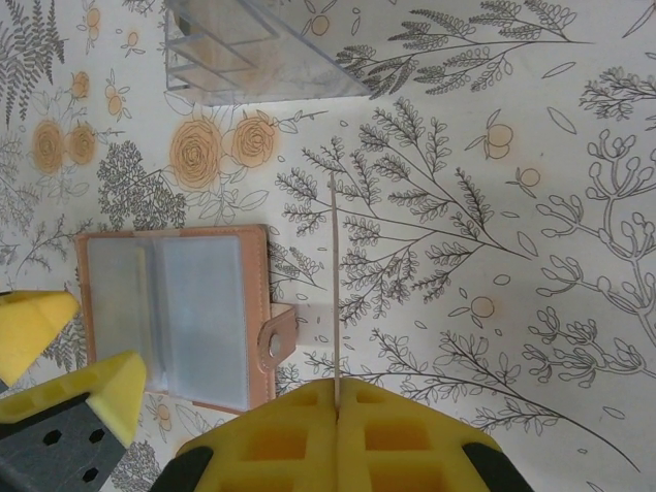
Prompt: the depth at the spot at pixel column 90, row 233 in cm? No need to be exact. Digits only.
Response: 28

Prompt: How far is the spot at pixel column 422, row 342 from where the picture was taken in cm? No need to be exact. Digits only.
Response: 18

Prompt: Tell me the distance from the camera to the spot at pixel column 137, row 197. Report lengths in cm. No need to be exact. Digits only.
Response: 26

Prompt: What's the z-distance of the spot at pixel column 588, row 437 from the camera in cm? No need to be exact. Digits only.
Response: 15

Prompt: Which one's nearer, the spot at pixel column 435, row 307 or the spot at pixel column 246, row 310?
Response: spot at pixel column 435, row 307

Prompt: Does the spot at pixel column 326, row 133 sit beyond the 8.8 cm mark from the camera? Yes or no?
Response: Yes.

